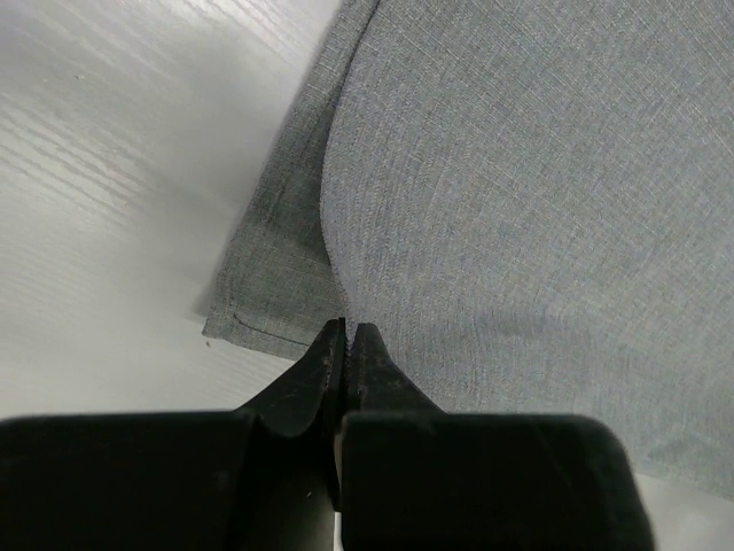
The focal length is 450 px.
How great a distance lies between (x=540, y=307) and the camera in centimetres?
24.4

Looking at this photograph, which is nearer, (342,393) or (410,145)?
(342,393)

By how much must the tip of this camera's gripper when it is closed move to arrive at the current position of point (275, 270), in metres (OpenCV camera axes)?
(-0.034, -0.021, 0.041)

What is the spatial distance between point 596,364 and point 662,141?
135mm

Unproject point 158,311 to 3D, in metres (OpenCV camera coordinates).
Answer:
(-0.086, 0.012, 0.182)

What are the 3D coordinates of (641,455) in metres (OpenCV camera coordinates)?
(0.209, 0.133, 0.342)

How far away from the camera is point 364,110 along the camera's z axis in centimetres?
17.2

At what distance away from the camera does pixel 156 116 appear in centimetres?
15.3

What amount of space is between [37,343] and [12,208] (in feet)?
0.177

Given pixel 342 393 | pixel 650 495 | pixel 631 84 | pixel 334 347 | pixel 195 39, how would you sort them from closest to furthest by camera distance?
pixel 342 393
pixel 334 347
pixel 195 39
pixel 631 84
pixel 650 495

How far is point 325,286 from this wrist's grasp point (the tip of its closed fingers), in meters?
0.054

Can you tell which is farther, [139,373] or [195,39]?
[139,373]

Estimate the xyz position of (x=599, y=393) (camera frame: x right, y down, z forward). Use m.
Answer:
(0.151, 0.073, 0.293)

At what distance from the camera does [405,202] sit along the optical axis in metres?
0.193

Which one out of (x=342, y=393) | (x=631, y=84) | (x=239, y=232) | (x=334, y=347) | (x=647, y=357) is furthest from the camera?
(x=647, y=357)

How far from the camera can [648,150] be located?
223 mm

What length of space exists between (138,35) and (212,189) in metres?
0.054

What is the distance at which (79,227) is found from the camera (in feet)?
0.525

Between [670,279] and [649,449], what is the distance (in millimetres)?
152

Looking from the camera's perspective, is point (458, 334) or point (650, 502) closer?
point (458, 334)

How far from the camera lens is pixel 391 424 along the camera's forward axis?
0.034m

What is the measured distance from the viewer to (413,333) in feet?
0.737

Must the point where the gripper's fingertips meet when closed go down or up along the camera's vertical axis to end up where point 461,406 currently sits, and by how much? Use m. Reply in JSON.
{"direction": "down", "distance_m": 0.055}

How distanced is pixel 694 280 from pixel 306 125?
0.260 metres

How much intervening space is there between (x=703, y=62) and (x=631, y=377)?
0.623ft

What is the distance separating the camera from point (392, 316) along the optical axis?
21.6 cm

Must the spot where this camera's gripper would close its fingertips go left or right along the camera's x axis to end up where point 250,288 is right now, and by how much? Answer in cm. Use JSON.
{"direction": "left", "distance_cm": 4.5}
